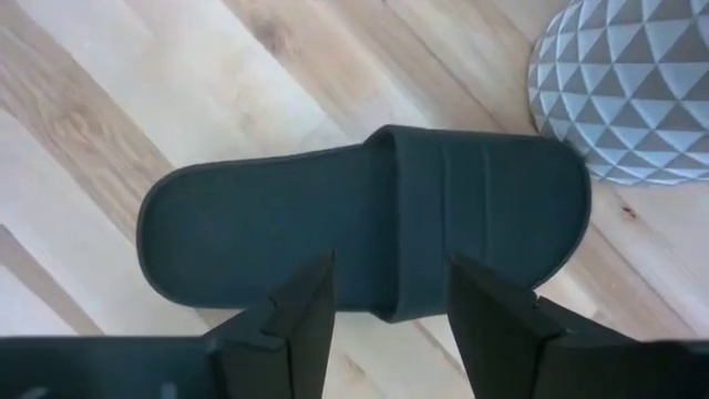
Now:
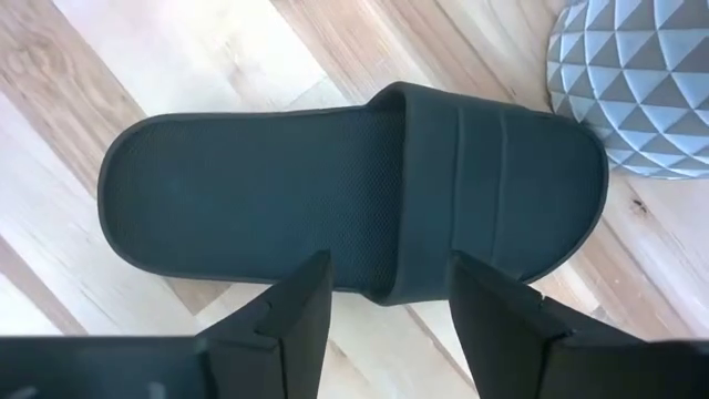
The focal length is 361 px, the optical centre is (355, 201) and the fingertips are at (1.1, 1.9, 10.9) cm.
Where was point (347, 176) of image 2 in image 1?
[351, 209]
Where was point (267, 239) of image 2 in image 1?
[283, 269]
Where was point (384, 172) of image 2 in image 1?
[383, 203]
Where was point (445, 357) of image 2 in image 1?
[455, 367]
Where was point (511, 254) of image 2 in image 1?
[505, 268]
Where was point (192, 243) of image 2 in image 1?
[219, 277]
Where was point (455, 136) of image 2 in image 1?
[441, 169]
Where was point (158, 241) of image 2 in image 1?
[191, 277]
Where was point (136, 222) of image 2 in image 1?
[171, 262]
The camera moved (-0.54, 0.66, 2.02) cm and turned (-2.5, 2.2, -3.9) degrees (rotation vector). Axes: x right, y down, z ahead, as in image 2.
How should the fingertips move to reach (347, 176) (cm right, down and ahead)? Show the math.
Match in image 1: (351, 209)
Lens distortion: small
With the camera's turn undone = (351, 209) rotated by (2.5, -2.2, 3.9) degrees = (337, 192)
Shift in y = 192 − 176 = 16 px
Pixels from centre = 192 − 201 = -9 px
Depth = (focal length × move down − pixels from centre × move ahead) / shift = (361 × 0.66 − (-9) × 2.02) / 16 = (238.26 − (-18.18)) / 16 = 256.44 / 16 = 16.0 cm
Right of the camera = (x − centre x) × depth / focal length = (347 − 355) × 16.0 / 361 = -0.4 cm
Down from the camera = (y − centre y) × depth / focal length = (176 − 201) × 16.0 / 361 = -1.1 cm
From the fingertips = (right, down, depth) − fingertips = (-0.4, -1.1, 16.0) − (1.1, 1.9, 10.9) = (-1.5, -3.0, 5.1) cm
Would closing now pinch that exact spot? no
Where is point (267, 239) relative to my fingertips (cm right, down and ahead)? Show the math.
Match in image 1: (283, 269)
Lens distortion: small
With the camera's turn undone = (283, 269) rotated by (2.5, -2.2, 3.9) degrees = (265, 248)
Shift in y = 248 − 239 = 9 px, too small to triangulate
Depth ≈ 16.3 cm
Right of the camera = (x − centre x) × depth / focal length = (267 − 355) × 16.3 / 361 = -4.0 cm
Down from the camera = (y − centre y) × depth / focal length = (239 − 201) × 16.3 / 361 = 1.7 cm
From the fingertips = (right, down, depth) − fingertips = (-4.0, 1.7, 16.3) − (1.1, 1.9, 10.9) = (-5.1, -0.2, 5.4) cm
Would closing now pinch that exact spot? no
